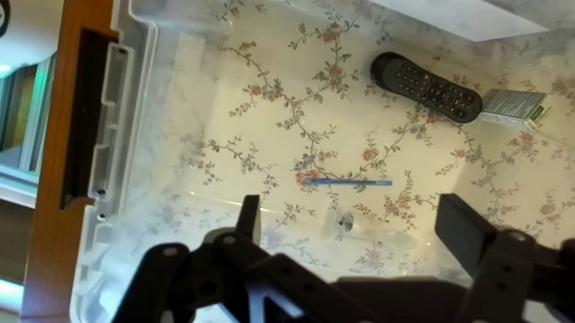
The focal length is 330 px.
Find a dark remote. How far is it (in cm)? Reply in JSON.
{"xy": [425, 87], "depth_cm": 48.3}
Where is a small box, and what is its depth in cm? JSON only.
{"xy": [512, 106], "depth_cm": 45.1}
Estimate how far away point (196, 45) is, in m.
0.47
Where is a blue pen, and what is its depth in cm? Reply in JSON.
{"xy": [348, 181], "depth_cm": 55.2}
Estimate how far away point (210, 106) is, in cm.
49.1
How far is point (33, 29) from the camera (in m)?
0.38
